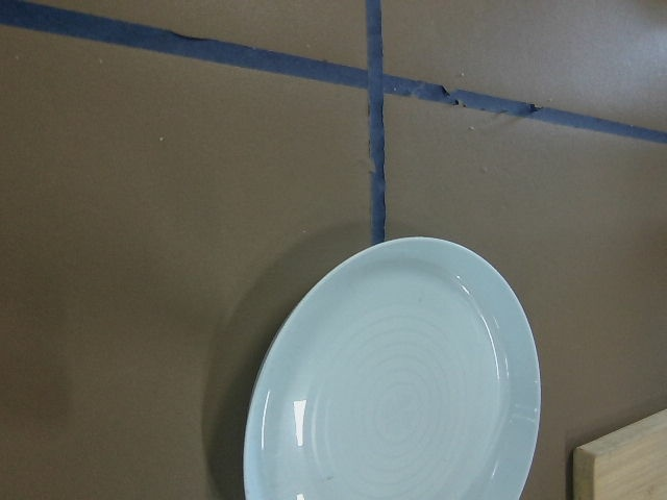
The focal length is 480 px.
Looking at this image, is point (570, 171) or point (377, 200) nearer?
point (377, 200)

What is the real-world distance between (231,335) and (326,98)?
4.86 inches

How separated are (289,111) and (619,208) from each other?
11.25 inches

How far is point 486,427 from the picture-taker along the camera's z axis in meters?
0.295

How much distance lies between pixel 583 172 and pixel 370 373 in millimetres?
225

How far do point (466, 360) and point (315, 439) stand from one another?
0.344 feet

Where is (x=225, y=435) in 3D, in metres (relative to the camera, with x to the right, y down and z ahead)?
(-0.048, 0.081, 0.214)

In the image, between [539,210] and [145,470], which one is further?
[539,210]

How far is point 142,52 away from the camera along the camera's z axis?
0.196m

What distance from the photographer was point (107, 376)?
190mm

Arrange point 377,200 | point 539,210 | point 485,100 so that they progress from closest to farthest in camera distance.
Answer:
point 377,200 → point 485,100 → point 539,210

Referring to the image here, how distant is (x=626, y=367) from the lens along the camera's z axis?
38.2 centimetres

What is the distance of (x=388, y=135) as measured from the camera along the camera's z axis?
26.0 cm

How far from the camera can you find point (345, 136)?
246 millimetres

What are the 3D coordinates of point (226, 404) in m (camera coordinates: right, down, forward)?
(-0.047, 0.067, 0.214)

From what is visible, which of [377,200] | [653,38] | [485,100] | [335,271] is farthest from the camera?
[653,38]

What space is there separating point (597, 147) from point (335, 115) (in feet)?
0.748

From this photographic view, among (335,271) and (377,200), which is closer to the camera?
(335,271)

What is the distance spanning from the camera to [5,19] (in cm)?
17.2

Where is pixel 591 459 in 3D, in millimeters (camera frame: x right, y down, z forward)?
(178, 143, 334)

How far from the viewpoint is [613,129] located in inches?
14.61

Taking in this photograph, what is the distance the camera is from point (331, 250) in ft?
0.794

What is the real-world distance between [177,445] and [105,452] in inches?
1.09
